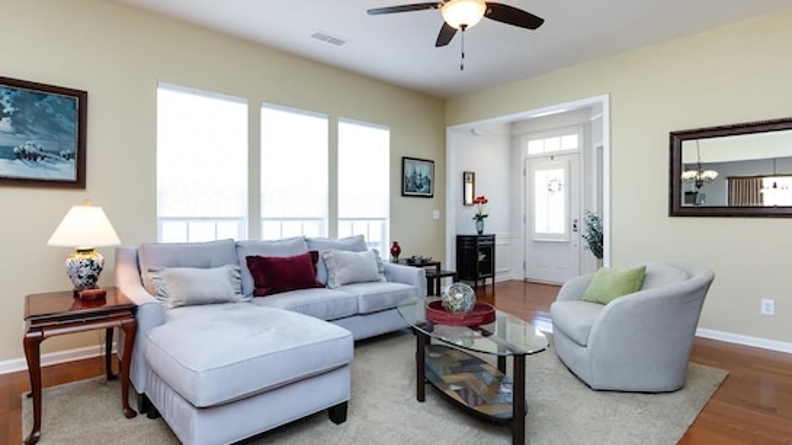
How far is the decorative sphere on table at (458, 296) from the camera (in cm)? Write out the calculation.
Endpoints: (441, 298), (476, 298)
Physical size ≈ 21.7 cm
Apparent size = 476 - 441 = 35 px
Focal length ≈ 420 px
Depth = focal length · physical size / apparent size = 420 · 21.7 / 35 = 260.4 cm
